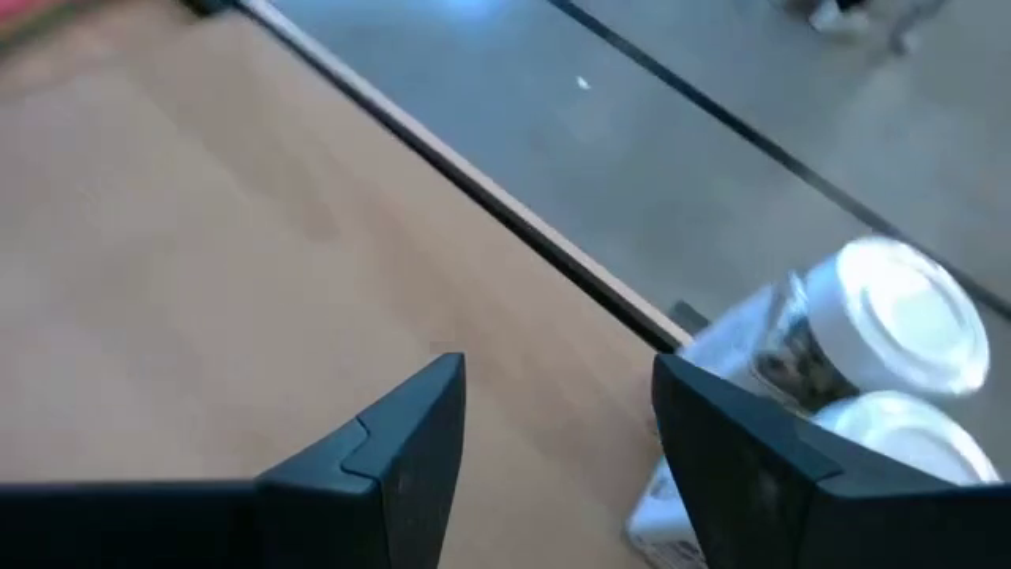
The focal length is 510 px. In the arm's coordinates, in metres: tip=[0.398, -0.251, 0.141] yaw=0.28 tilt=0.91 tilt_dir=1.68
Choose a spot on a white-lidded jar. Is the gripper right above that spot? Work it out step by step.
White-lidded jar: at (893, 316)
Going straight down, the gripper lands at: (485, 466)
Offset right in the image ≈ 0.088 m
Offset up in the image ≈ 0.020 m
Image right, in the arm's axes = (cos(yaw), sin(yaw)) = (cos(0.28), sin(0.28)) = (0.961, 0.276)
Image up, in the arm's axes = (-sin(yaw), cos(yaw)) = (-0.276, 0.961)
Move = offset right · image right + offset up · image up = 0.088 · (0.961, 0.276) + 0.020 · (-0.276, 0.961) = (0.079, 0.044) m
New position = tip + move = (0.398, -0.251) + (0.079, 0.044) = (0.477, -0.207) m
Distance to move = √(0.079² + 0.044²) = 0.090 m
Lined up (within 0.02 m)? 0.090 ≥ 0.02, so no
